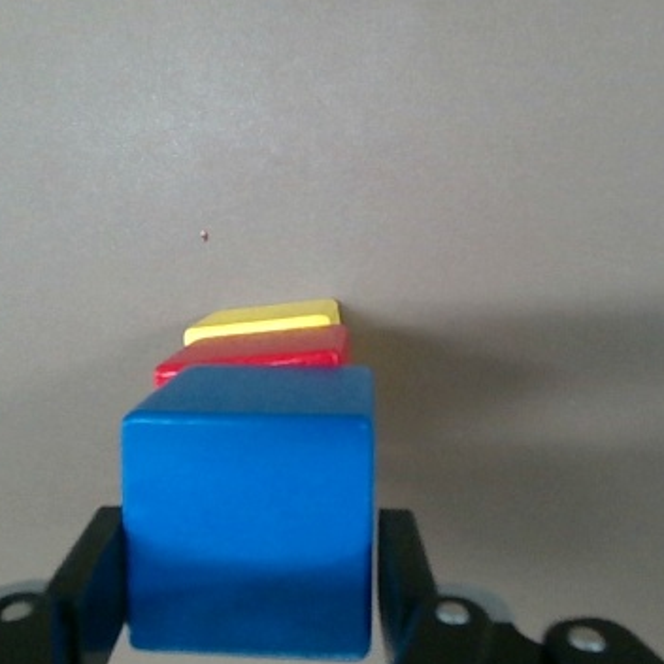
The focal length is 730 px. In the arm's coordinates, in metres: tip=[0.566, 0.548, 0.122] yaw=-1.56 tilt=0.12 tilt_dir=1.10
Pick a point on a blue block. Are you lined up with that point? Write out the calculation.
Blue block: at (249, 529)
Spot straight below the gripper: (260, 549)
Offset right in the picture ≈ 0.002 m
Offset up in the picture ≈ 0.014 m
Picture right, in the arm's axes = (cos(yaw), sin(yaw)) = (cos(-1.56), sin(-1.56)) = (0.011, -1.000)
Picture up, in the arm's axes = (-sin(yaw), cos(yaw)) = (1.000, 0.011)
Move = offset right · picture right + offset up · picture up = 0.002 · (0.011, -1.000) + 0.014 · (1.000, 0.011) = (0.014, -0.002) m
New position = tip + move = (0.566, 0.548) + (0.014, -0.002) = (0.580, 0.546) m
Length of the move = √(0.014² + (-0.002)²) = 0.014 m
Lined up (within 0.02 m)? 0.014 < 0.02, so yes
